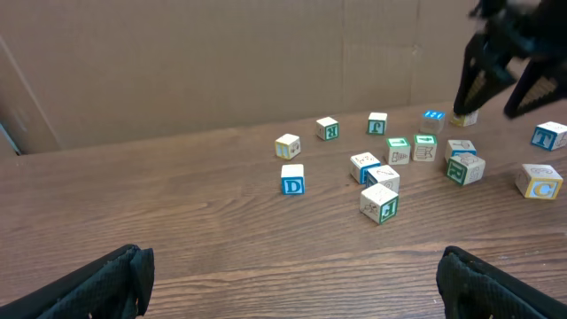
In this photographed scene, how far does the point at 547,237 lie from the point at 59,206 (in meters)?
0.624

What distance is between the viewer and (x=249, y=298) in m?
0.267

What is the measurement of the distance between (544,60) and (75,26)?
0.709 metres

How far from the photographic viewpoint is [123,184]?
465 millimetres

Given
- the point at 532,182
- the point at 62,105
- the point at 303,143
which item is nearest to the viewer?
the point at 532,182

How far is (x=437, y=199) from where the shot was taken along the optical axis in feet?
1.151

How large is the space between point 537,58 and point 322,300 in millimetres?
301

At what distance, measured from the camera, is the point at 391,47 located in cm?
56.7

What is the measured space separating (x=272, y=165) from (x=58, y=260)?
30.0 cm

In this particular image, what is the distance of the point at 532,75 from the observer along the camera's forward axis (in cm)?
30.8

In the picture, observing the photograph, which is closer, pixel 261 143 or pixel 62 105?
pixel 261 143

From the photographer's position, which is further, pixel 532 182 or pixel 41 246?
pixel 41 246

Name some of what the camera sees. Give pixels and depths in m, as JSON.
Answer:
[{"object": "cubes", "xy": [380, 204], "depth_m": 0.316}, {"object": "brown cardboard wall", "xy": [222, 62], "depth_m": 0.573}]

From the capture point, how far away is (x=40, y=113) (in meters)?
0.620

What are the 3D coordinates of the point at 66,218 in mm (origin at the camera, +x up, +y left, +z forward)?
(-83, 310, 405)

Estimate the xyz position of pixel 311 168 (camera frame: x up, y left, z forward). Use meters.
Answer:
(-0.013, -0.041, 0.443)

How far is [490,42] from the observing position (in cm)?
28.5

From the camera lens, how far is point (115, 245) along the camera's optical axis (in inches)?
13.58
